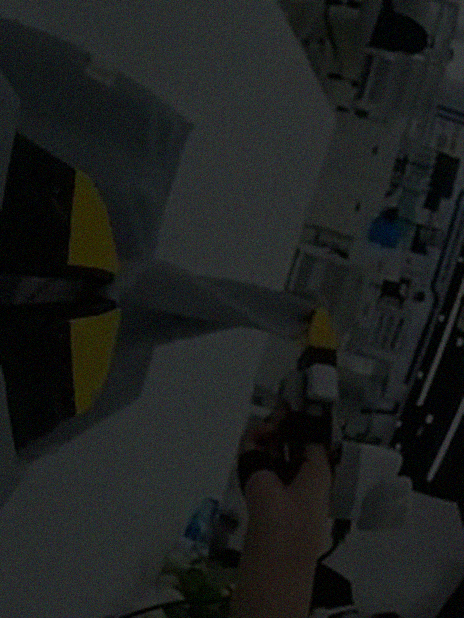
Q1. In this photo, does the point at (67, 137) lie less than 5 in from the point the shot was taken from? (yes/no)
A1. No

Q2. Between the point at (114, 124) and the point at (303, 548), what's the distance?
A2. 15.0 in

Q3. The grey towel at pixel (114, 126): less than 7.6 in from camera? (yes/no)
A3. No

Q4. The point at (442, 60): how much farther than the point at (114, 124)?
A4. 74.6 in

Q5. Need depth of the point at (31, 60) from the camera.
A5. 9.7 in

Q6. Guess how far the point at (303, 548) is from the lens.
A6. 10.2 in

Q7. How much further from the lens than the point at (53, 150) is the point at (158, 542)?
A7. 22.0 in

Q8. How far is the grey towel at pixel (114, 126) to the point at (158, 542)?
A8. 33.7 in

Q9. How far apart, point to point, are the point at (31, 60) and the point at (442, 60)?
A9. 114.7 in

